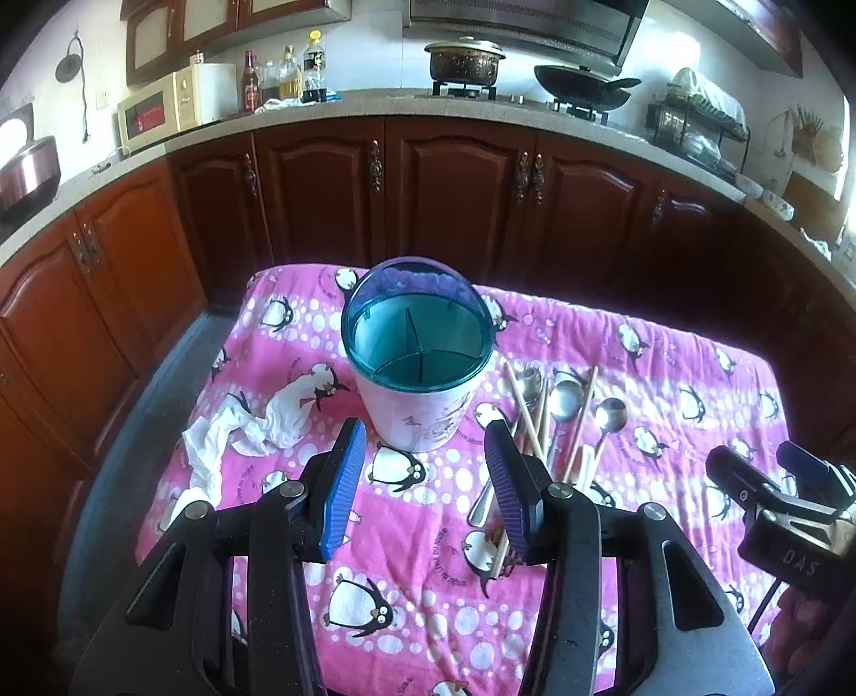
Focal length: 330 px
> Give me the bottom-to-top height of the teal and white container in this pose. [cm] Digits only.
13.3
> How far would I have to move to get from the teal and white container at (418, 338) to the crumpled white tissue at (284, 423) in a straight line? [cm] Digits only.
15.4
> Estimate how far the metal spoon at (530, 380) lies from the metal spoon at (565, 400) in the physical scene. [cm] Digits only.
4.7
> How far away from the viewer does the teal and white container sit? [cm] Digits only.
31.0
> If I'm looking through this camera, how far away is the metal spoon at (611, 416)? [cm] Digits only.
33.6
